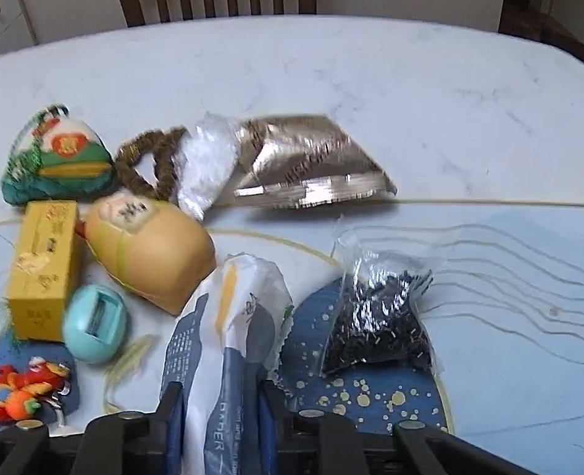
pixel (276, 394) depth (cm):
11.2
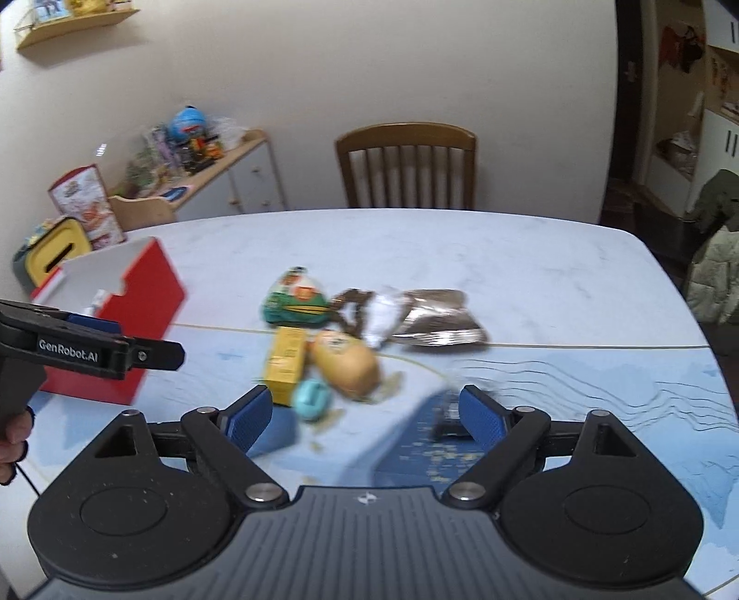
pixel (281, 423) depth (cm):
30.5
